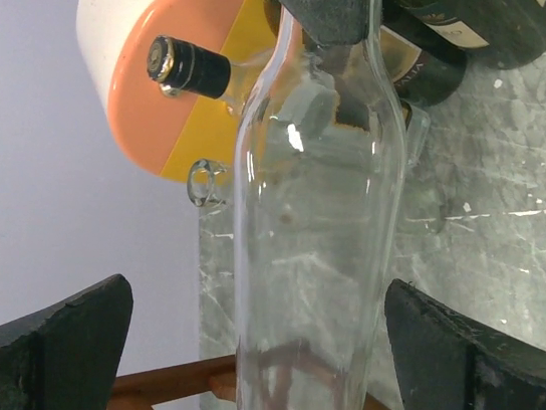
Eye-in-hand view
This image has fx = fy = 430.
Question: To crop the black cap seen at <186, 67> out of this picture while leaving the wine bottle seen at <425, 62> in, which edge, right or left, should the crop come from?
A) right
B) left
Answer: B

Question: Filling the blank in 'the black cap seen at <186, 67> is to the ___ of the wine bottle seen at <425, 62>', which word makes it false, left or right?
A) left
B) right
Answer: B

